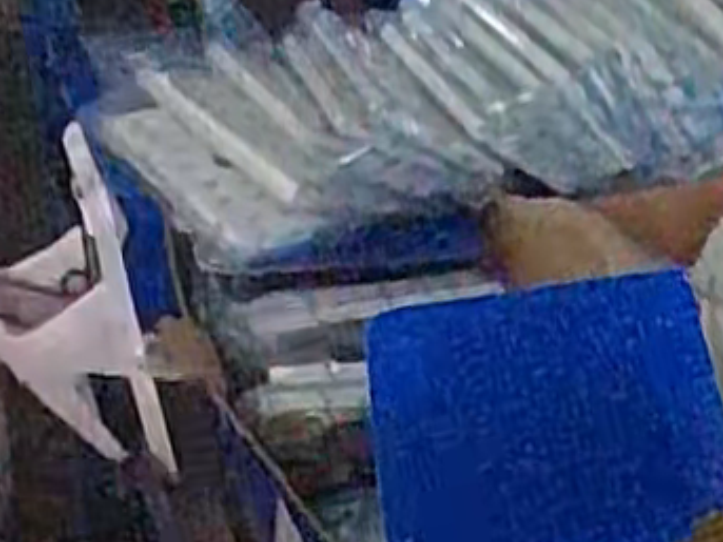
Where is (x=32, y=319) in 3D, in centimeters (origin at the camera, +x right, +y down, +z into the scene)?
(-13.8, 2.0, 57.3)

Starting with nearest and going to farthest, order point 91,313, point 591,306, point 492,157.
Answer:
1. point 591,306
2. point 91,313
3. point 492,157

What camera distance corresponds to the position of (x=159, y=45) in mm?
631

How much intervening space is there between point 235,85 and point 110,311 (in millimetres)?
135

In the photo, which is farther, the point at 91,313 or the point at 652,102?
the point at 652,102

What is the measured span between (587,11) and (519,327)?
0.290 m

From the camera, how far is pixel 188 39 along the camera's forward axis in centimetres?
66.1

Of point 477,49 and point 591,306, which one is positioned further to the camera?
point 477,49

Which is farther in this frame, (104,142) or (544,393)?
(104,142)

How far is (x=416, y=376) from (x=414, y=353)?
0.43 inches

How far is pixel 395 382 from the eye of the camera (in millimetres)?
443

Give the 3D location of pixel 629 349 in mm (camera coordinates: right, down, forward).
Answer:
(91, 27, 451)

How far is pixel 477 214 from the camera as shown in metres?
0.605

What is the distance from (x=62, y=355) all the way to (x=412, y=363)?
0.608 ft

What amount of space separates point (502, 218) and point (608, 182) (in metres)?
0.087

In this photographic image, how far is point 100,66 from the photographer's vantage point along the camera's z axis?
2.127ft

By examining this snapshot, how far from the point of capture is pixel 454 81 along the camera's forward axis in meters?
0.660

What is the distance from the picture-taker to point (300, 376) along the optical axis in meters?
0.514

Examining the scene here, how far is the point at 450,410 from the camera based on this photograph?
0.456 metres

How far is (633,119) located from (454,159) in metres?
0.104

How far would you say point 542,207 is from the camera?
0.609 meters

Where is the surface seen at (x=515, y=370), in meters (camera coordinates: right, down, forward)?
(0.052, 0.034, 0.449)

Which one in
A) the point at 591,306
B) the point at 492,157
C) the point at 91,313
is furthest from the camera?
the point at 492,157
